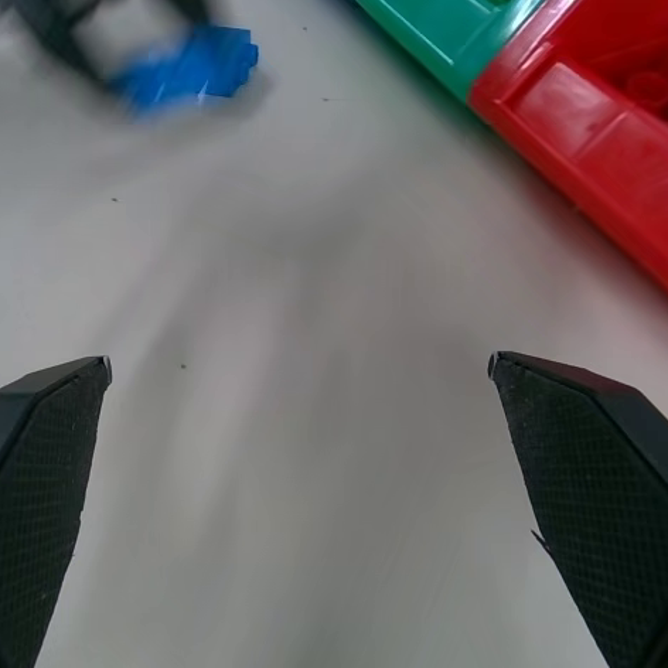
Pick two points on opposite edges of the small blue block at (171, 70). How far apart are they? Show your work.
Physical span ≈ 6.5 cm
Endpoints: (112, 82), (258, 54)
Apparent span = √((258 - 112)² + (82 - 54)²) = 149 px
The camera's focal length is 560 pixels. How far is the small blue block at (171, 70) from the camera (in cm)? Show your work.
Depth = focal length · physical span / apparent span = 560 · 6.5 / 149 = 24.4 cm
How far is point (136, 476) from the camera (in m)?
0.144
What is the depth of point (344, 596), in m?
0.124
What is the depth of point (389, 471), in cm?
14.2
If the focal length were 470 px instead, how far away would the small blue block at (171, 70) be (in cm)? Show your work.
Depth = focal length · physical span / apparent span = 470 · 6.5 / 149 = 20.5 cm
